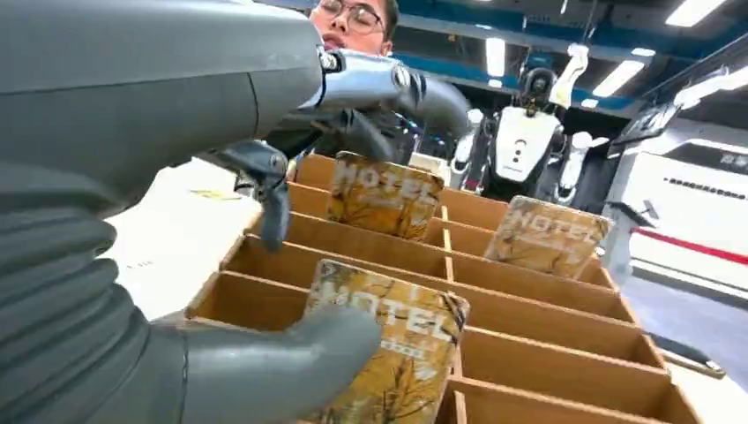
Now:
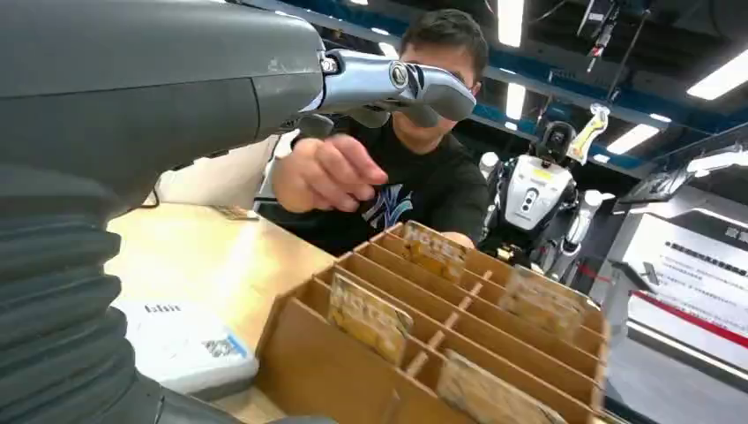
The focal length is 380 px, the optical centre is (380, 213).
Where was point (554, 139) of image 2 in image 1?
[535, 86]
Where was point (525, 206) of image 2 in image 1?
[515, 158]
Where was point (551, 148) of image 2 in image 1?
[534, 97]
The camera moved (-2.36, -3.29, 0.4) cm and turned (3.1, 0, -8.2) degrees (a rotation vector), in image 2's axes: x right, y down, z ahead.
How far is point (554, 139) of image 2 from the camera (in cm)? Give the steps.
In image 1: (535, 86)
Lens distortion: small
Corrected for the turn = (535, 86) rotated by (-3.1, 0, 8.2) degrees = (548, 131)
Parallax in y = 131 − 139 = -8 px, too small to triangulate
Estimated depth ≈ 164.8 cm
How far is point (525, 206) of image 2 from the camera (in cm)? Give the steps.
In image 1: (515, 158)
Lens distortion: small
Corrected for the turn = (515, 158) rotated by (-3.1, 0, 8.2) degrees = (519, 198)
Parallax in y = 198 − 206 = -8 px, too small to triangulate
Estimated depth ≈ 170.0 cm
